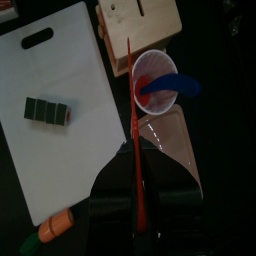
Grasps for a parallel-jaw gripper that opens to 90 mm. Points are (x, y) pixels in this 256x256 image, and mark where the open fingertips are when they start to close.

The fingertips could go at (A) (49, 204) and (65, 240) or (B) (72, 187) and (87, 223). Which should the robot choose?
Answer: A

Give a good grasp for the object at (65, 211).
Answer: [[52, 207], [62, 236]]

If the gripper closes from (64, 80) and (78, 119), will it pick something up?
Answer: No

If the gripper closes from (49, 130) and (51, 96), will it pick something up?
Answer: Yes

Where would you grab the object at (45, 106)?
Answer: [[48, 129], [52, 97]]

